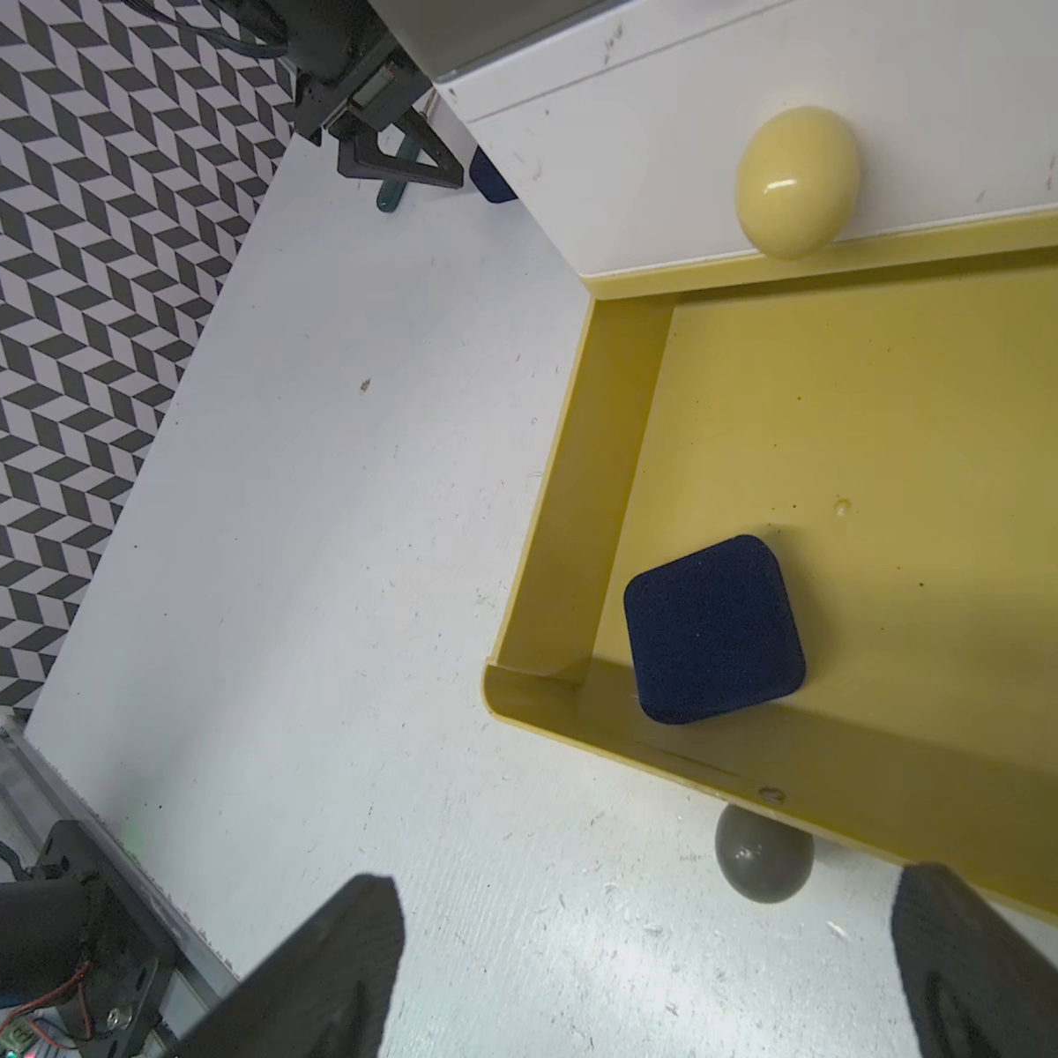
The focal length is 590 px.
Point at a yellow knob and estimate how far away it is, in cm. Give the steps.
Position in the image: (796, 178)
Opposite edges: (736, 182), (859, 182)
Apparent size = 859 - 736 = 123 px
Actual size ≈ 2.7 cm
Distance = focal length × actual size / apparent size = 590 × 2.7 / 123 = 13.0 cm
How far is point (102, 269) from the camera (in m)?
0.549
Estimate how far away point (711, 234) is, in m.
0.175
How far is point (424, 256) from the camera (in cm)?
41.8
